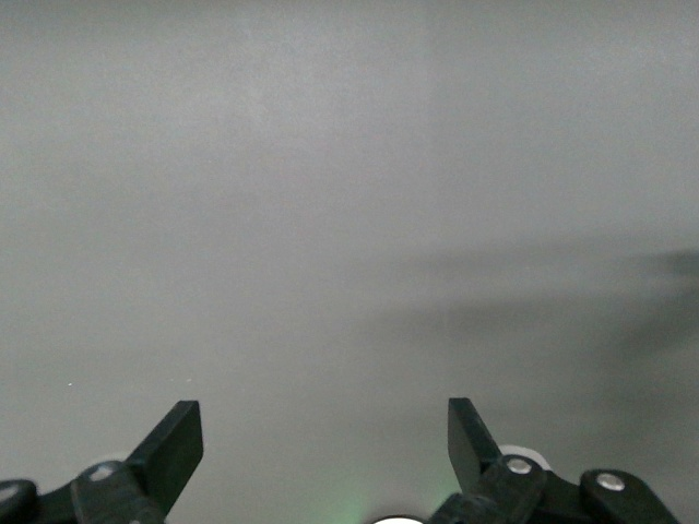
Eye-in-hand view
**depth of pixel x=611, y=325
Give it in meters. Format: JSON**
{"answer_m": 0.556}

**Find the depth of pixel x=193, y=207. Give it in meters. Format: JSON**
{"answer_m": 0.555}

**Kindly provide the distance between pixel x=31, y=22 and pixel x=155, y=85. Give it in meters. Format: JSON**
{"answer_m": 0.162}

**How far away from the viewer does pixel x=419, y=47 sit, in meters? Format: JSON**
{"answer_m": 0.490}

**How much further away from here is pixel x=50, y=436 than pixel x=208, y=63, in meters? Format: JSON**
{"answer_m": 0.148}

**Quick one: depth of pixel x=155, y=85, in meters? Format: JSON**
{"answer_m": 0.520}

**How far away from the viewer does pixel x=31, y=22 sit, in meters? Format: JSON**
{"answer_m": 0.511}

